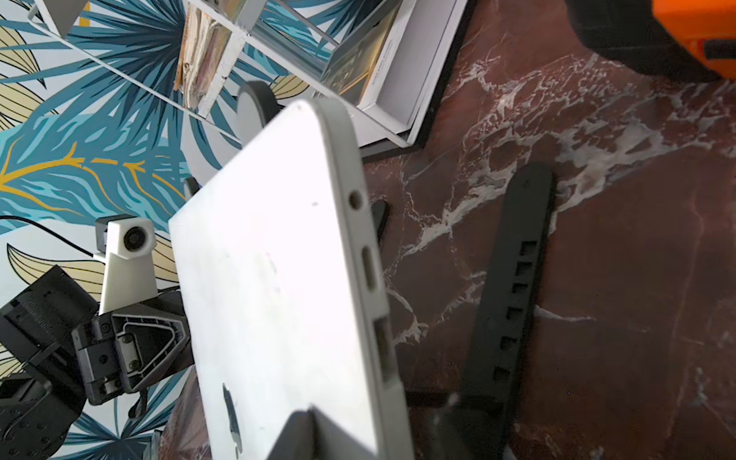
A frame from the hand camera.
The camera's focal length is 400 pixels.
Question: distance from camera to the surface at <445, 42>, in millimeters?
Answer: 362 millimeters

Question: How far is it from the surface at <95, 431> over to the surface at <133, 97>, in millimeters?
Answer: 552 millimeters

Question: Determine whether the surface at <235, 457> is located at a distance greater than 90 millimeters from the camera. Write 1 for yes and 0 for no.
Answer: 1

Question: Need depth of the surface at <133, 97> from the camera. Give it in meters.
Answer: 0.714 meters

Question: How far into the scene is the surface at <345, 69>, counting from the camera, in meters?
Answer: 0.484 meters

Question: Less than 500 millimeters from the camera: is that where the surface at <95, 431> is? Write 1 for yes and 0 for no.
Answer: 0

